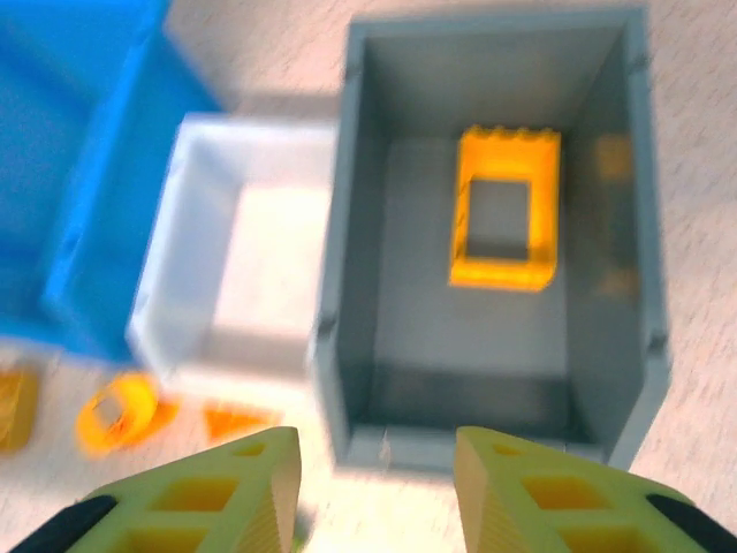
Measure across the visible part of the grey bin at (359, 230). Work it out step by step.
Actual size ≈ 15.1 cm
Edge pixels: (325, 252), (658, 236)
Apparent size = √((658 - 325)² + (252 - 236)²) = 333 px
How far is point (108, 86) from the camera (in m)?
0.38
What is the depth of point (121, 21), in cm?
30.3
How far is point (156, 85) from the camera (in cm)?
28.7
